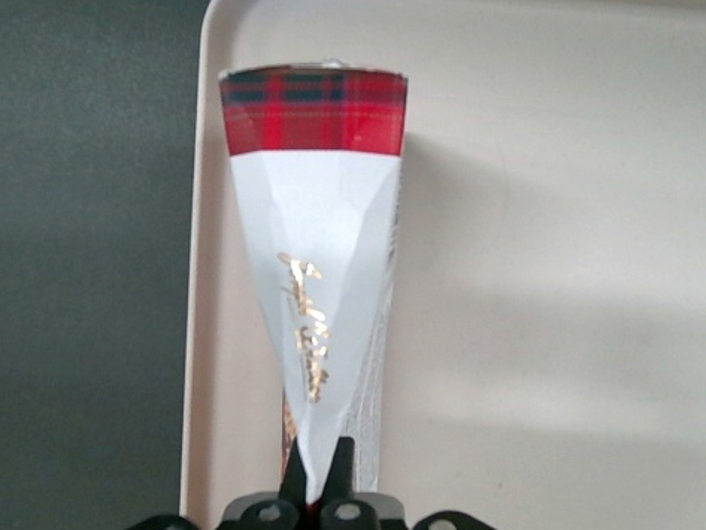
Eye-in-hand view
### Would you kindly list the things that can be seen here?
A package, a cream tray, a dark grey surface and black gripper fingers

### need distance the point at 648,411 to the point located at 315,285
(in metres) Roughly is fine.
around 0.18m

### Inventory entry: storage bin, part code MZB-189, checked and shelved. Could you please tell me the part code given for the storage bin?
MZB-189

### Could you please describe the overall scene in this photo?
A black gripper is at the bottom edge of the view, with a white package that has a red tartan band and gold script lettering between its fingers. Behind it is a cream tray with a raised rim, and a dark grey surface is visible on the left.

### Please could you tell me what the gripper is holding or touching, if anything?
A white package with a red tartan band

